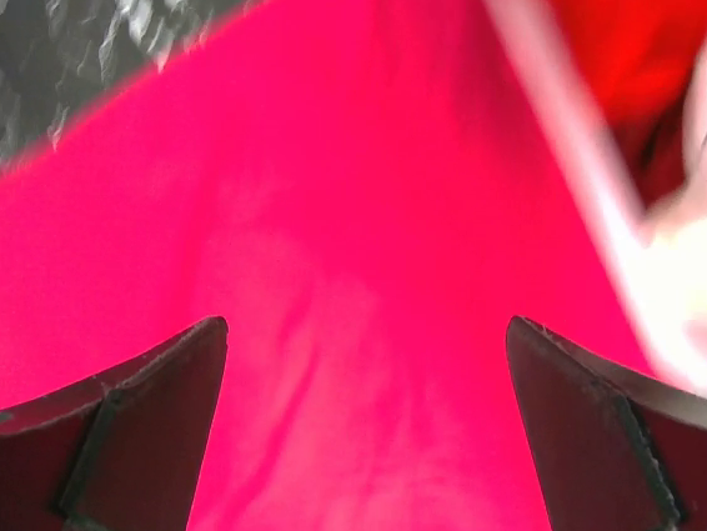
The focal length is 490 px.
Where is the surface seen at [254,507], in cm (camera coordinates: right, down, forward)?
(-7.8, 19.2, 38.8)

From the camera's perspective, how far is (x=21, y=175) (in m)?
0.368

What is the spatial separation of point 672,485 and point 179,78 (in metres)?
0.343

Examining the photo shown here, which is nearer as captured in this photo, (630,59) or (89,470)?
(89,470)

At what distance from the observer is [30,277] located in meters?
0.385

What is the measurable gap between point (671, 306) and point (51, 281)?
408mm

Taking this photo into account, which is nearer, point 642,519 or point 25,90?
point 642,519

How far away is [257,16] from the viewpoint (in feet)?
1.011

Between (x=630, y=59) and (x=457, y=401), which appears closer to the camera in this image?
(x=630, y=59)

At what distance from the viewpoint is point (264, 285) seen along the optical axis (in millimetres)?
345

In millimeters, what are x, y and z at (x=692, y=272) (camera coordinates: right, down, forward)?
(135, 3, 188)

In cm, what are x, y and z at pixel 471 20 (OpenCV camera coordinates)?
(6.9, -14.3, 28.1)

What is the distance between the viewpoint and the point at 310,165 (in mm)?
320

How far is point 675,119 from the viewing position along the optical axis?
19.2 centimetres

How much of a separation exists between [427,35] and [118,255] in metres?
0.264

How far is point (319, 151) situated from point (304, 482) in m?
0.246

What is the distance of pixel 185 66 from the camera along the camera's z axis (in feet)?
1.066

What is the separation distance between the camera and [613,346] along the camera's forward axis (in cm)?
30.3

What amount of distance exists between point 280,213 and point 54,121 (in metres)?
0.181

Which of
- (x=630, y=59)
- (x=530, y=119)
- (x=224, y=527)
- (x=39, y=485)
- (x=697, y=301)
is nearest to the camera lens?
(x=39, y=485)

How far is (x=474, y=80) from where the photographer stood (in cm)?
28.8

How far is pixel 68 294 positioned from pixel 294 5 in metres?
0.270

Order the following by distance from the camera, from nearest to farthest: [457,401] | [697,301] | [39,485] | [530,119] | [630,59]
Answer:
[39,485], [630,59], [697,301], [530,119], [457,401]
